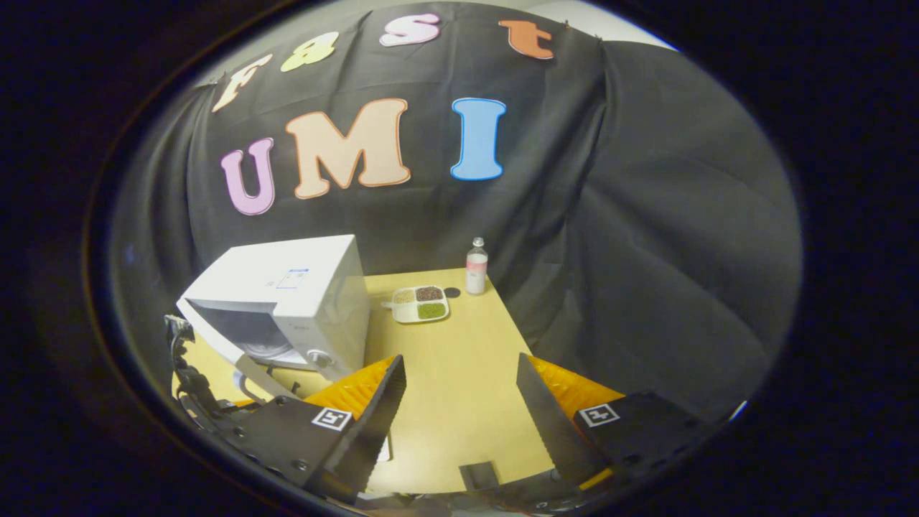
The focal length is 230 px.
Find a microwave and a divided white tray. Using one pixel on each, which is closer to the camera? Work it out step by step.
Microwave: pixel (287, 287), depth ~ 30.7 cm
Divided white tray: pixel (421, 303), depth ~ 63.8 cm
Compare the depths: 30.7 < 63.8
Answer: microwave
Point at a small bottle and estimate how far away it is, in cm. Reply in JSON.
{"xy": [476, 267], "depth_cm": 62.6}
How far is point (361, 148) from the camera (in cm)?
50.9
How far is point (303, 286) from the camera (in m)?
0.312
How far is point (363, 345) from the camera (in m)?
0.463
